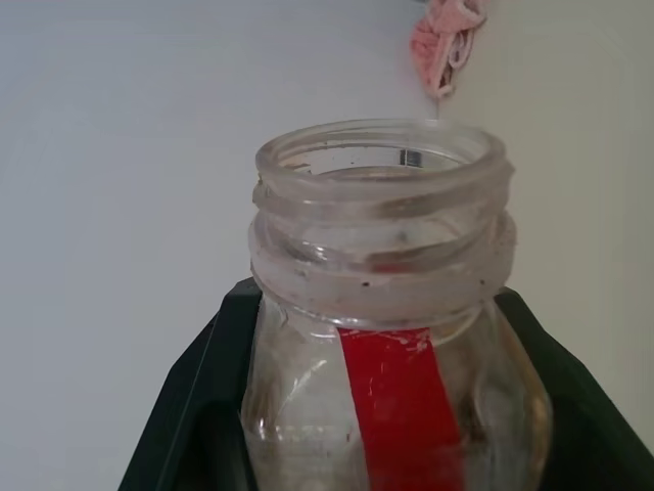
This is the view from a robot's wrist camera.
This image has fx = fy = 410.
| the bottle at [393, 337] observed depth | 6.5 cm |
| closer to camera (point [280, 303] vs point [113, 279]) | point [280, 303] |
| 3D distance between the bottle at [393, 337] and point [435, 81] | 67.4 cm |
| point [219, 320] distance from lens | 7.1 cm |
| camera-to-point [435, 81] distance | 65.3 cm |
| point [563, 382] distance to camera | 6.8 cm |
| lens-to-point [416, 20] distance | 69.4 cm |
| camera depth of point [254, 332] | 6.8 cm |
